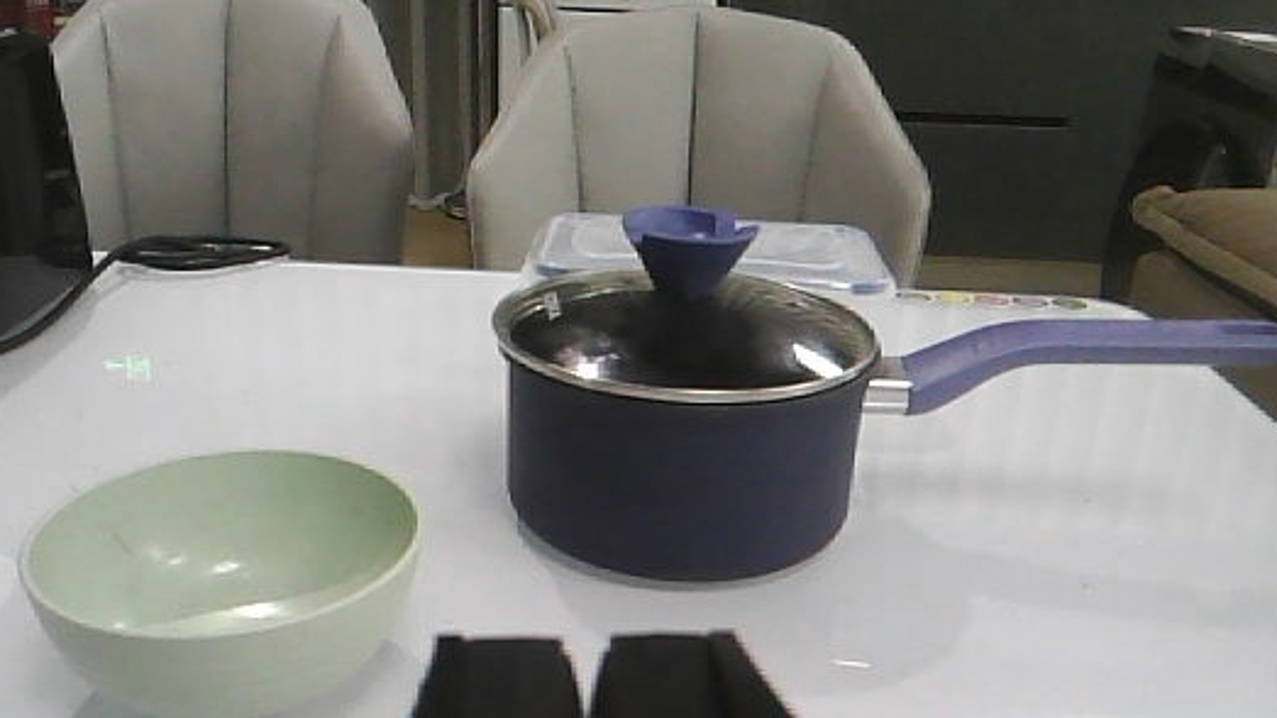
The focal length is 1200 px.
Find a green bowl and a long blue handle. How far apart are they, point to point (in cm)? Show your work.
Green bowl: pixel (220, 577), depth ~ 48.8 cm
Long blue handle: pixel (1109, 348), depth ~ 51.6 cm
Gap across the image ~ 38.3 cm
Depth gap = 51.6 - 48.8 = 2.8 cm
Distance = sqrt(gap across the image**2 + depth gap**2) = sqrt(38.3**2 + 2.8**2) = 38.4 cm
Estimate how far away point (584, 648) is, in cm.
46.5
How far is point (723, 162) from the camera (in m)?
1.353
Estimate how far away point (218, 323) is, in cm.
80.3
